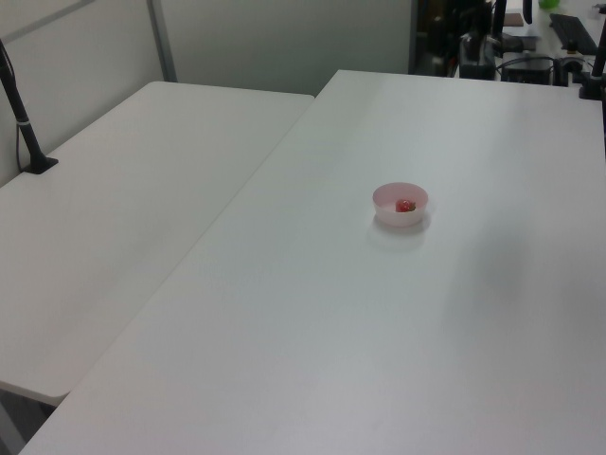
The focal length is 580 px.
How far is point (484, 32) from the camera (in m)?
1.038
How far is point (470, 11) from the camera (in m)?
0.979
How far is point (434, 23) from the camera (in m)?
0.955
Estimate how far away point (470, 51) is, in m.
1.058
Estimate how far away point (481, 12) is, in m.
1.013
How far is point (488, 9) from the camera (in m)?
1.009
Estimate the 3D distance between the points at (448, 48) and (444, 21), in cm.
5.2
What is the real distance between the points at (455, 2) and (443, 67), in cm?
10.8
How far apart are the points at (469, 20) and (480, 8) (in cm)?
3.3
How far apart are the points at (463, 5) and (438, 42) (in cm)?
6.8
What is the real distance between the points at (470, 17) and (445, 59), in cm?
8.0
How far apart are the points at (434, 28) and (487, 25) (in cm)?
13.3
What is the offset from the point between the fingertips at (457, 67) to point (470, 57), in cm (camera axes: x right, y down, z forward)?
2.9, -2.5, 2.2
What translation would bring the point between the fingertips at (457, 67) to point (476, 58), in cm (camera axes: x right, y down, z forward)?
3.8, -2.1, 1.2
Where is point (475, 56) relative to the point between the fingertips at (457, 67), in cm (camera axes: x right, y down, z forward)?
3.6, -2.4, 1.2
